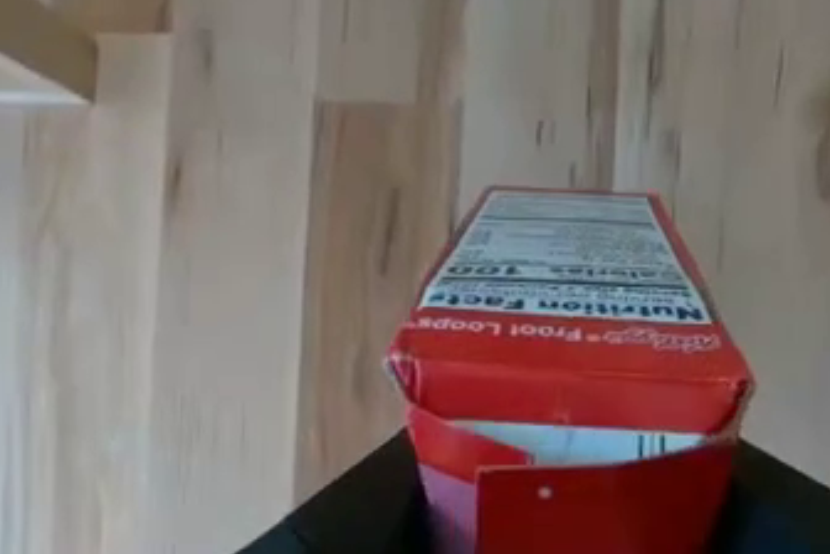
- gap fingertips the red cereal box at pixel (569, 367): 3.6 cm.
